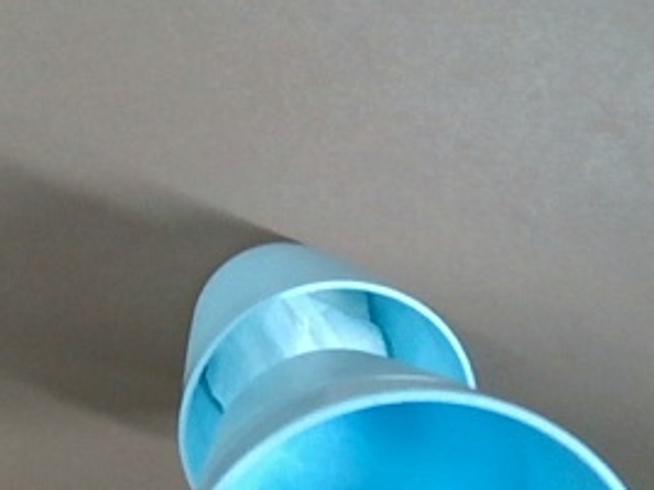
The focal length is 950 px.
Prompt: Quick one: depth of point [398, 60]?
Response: ~30.3 centimeters

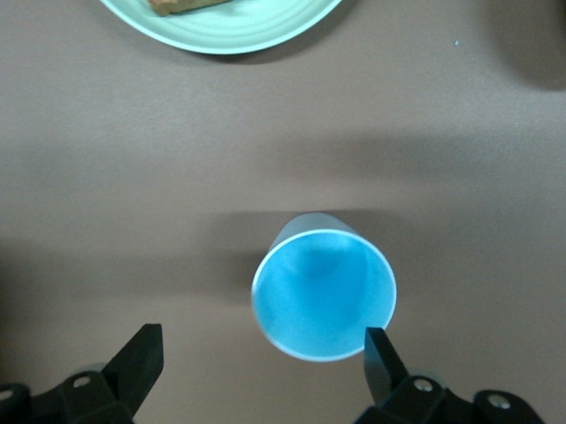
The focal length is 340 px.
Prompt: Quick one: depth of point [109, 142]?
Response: ~24.5 centimeters

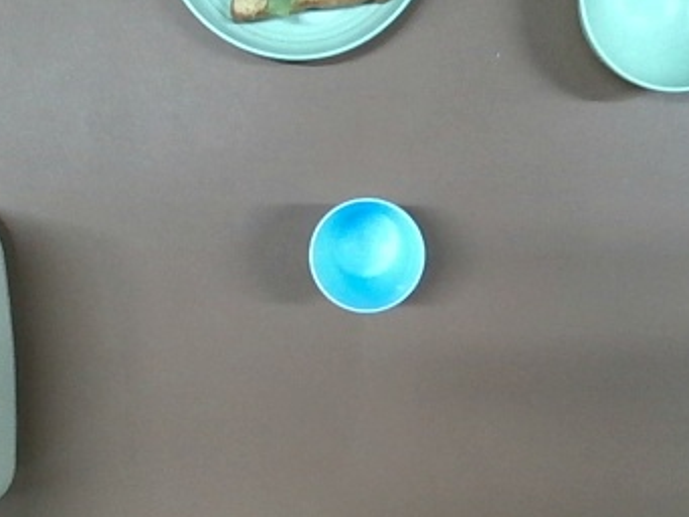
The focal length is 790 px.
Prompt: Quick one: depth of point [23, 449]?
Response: ~62.9 centimeters

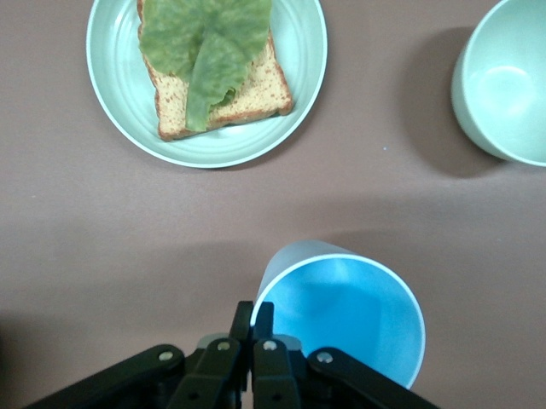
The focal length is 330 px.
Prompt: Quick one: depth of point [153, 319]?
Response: ~30.6 centimeters

